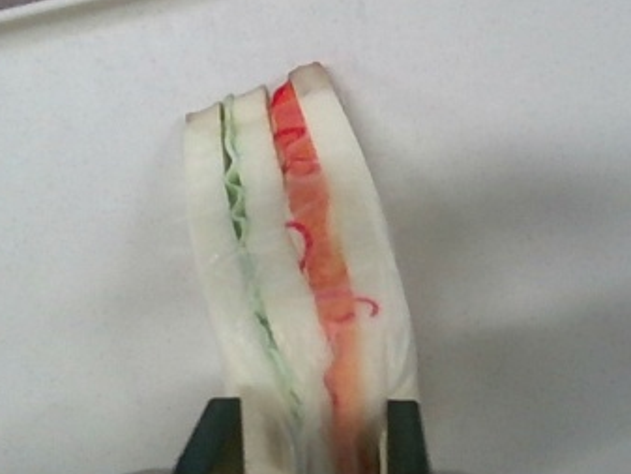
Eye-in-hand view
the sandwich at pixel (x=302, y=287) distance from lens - 18.2 cm
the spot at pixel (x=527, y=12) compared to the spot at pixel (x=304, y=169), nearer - the spot at pixel (x=304, y=169)
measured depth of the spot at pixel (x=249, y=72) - 22.8 cm
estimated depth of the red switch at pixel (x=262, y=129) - no red switch visible
